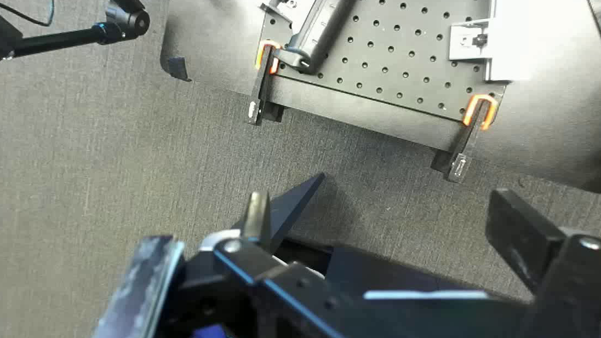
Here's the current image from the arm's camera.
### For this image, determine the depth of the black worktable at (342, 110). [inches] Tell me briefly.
Measured from the camera, the black worktable at (342, 110) is 20.6in away.

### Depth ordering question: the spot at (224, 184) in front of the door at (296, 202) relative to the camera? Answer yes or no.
no

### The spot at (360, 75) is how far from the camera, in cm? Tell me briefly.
From the viewpoint of this photo, the spot at (360, 75) is 49.8cm away.

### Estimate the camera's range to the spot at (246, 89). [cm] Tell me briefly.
In camera coordinates, the spot at (246, 89) has a depth of 54.8cm.

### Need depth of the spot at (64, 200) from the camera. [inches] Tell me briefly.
The depth of the spot at (64, 200) is 64.3in.

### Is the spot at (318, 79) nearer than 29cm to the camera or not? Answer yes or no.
no

